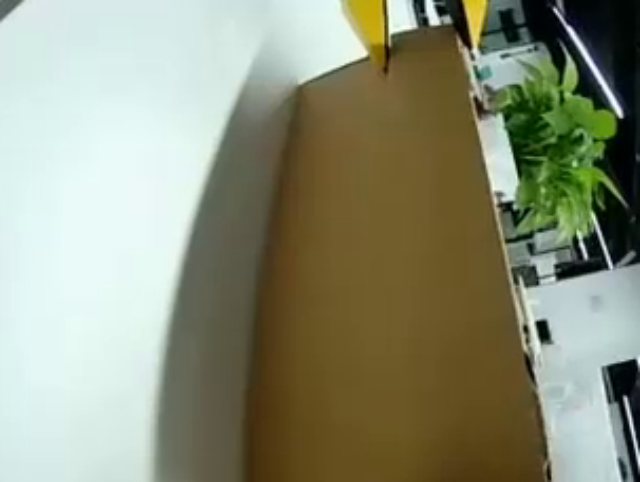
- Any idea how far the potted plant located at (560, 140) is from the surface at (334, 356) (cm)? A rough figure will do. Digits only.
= 73
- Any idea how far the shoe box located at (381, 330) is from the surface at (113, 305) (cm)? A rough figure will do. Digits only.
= 9
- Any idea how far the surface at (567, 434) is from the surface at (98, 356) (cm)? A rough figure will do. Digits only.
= 124
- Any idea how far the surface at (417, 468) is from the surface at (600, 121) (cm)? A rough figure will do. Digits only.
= 80
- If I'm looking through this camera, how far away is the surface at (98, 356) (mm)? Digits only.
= 115
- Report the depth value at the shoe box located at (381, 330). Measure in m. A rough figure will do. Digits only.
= 0.15
